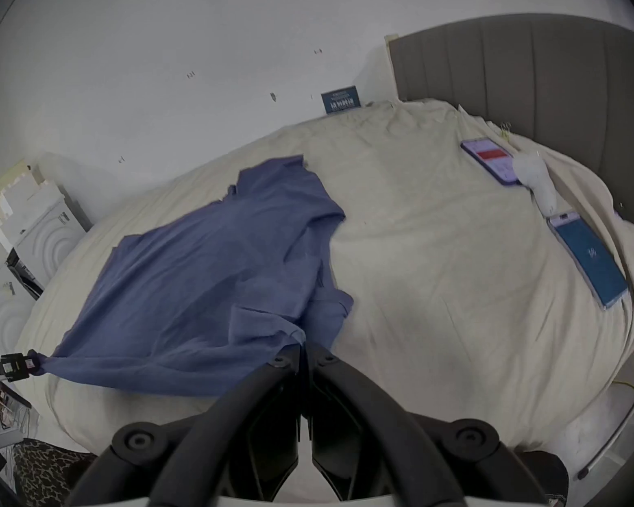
[INFO] the surface at (269, 66) distance from the surface at (219, 313) (meters): 1.098
[INFO] sensor-to-surface at (269, 66) distance (meters): 0.825
[INFO] point-to-point distance the surface at (133, 257)–the surface at (293, 267) (meters): 0.436
[INFO] the surface at (293, 267)-the surface at (174, 169) closer to camera: surface at (293, 267)
[INFO] depth to the surface at (133, 257) (meters): 0.441
[INFO] distance the surface at (262, 128) to the surface at (174, 169) (meters): 0.558
[INFO] d_depth(the surface at (129, 156), the surface at (219, 313)) (meters): 0.712
